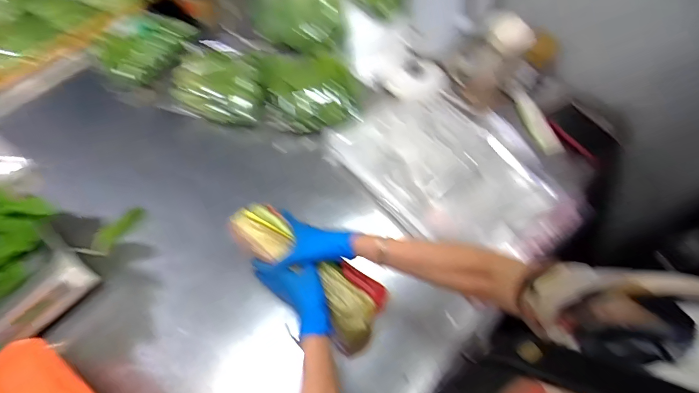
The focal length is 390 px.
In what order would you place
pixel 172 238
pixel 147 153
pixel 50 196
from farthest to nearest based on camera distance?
pixel 147 153, pixel 50 196, pixel 172 238

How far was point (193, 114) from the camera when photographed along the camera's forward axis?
2.802 ft

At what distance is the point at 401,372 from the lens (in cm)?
63.1

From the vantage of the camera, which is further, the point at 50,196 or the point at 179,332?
the point at 50,196

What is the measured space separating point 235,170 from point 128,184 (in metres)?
0.265

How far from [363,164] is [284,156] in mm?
171

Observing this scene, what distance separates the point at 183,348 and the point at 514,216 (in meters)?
0.644

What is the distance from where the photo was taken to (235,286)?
709 millimetres

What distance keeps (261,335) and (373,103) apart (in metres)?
0.556

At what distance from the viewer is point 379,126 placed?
0.843 meters

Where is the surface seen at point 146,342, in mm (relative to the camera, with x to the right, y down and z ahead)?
(-341, 246, 656)

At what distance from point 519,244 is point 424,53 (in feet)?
1.795

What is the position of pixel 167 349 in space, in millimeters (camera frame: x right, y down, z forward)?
(-305, 257, 655)

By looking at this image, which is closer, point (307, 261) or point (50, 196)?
point (307, 261)

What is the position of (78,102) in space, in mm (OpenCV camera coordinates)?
(-622, -215, 894)

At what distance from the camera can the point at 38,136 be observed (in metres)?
0.860

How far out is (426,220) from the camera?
2.419 ft

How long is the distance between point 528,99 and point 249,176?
661 millimetres

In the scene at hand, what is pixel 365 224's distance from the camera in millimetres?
769

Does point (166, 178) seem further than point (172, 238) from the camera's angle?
Yes

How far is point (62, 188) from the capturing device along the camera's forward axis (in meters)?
0.859

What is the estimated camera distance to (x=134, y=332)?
66.1 cm

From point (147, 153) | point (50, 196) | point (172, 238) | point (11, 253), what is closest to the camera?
point (11, 253)
